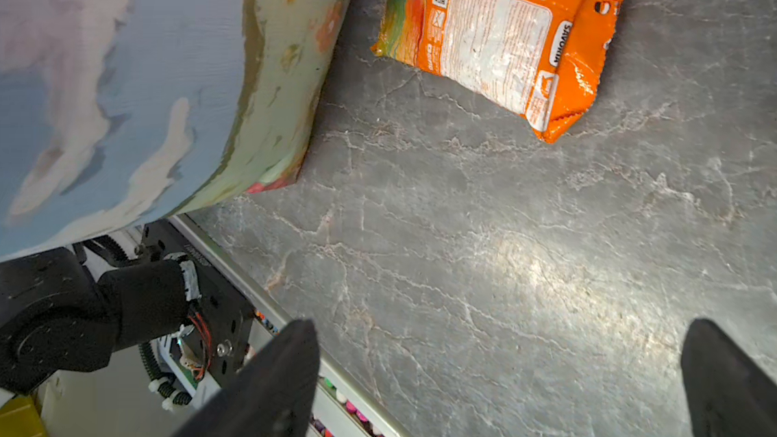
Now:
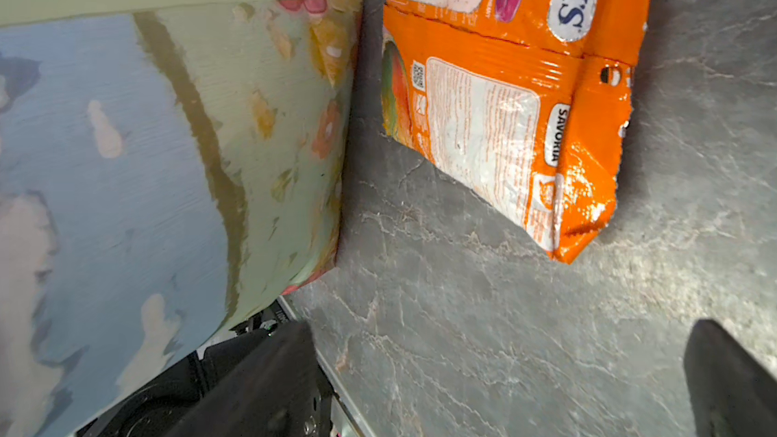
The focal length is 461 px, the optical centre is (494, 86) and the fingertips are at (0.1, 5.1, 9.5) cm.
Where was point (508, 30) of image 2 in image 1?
out of view
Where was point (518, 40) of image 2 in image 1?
out of view
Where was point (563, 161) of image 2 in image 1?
[561, 63]
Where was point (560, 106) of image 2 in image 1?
[566, 22]
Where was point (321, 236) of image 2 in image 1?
[300, 135]
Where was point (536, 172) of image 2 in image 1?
[541, 69]
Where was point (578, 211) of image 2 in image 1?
[567, 100]
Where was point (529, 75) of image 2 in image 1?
out of view
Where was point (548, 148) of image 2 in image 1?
[552, 52]
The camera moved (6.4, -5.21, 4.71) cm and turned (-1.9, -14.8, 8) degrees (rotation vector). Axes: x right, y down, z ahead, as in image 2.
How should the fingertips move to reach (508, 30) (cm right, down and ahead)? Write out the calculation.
In image 1: out of view, so can't triangulate
Estimated depth ≈ 16.9 cm
Right of the camera ≈ 0.5 cm
Down from the camera ≈ -1.9 cm
From the fingertips = (right, down, depth) − fingertips = (0.5, -1.9, 16.9) − (0.1, 5.1, 9.5) = (0.4, -7.0, 7.4) cm
Between the fingers? no
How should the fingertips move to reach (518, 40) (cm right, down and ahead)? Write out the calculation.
In image 1: out of view, so can't triangulate
Estimated depth ≈ 16.6 cm
Right of the camera = (x − centre x) × depth / focal length = (518 − 494) × 16.6 / 461 = 0.9 cm
Down from the camera = (y − centre y) × depth / focal length = (40 − 86) × 16.6 / 461 = -1.7 cm
From the fingertips = (right, down, depth) − fingertips = (0.9, -1.7, 16.6) − (0.1, 5.1, 9.5) = (0.8, -6.8, 7.1) cm
Between the fingers? no
